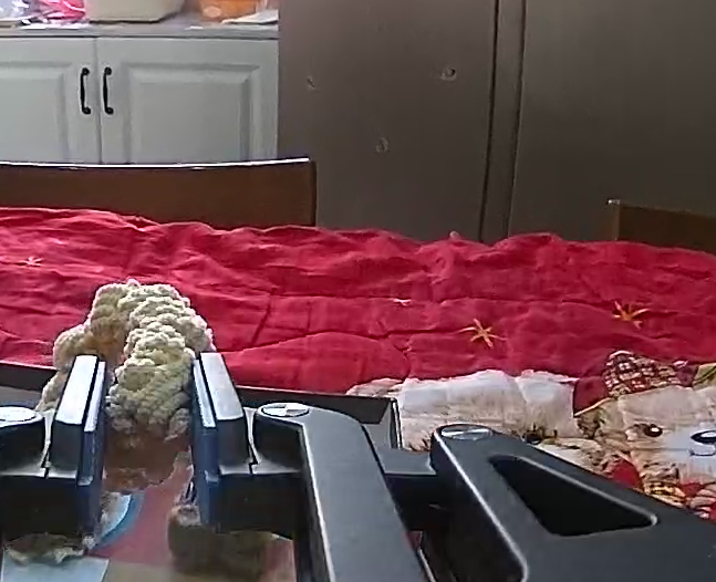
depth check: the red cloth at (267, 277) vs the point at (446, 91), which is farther The point at (446, 91)
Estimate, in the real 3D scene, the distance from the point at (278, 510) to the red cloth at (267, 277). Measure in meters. 0.541 m
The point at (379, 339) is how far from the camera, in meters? 0.555 m
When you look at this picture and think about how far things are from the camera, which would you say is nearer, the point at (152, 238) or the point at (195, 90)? The point at (152, 238)
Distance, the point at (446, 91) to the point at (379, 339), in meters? 0.996 m
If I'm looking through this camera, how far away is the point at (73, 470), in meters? 0.090 m
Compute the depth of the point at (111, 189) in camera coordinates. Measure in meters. 0.840 m
